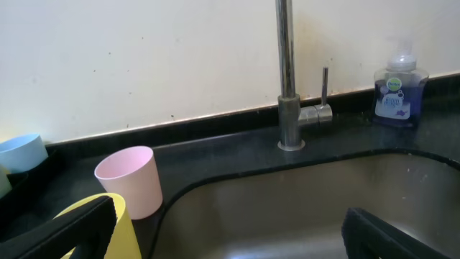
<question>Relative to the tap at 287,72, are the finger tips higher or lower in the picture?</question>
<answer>lower</answer>
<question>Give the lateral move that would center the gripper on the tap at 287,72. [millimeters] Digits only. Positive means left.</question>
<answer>-89</answer>
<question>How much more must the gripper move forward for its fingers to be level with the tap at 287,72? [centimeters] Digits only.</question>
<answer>31.9</answer>
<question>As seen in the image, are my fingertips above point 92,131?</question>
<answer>no</answer>
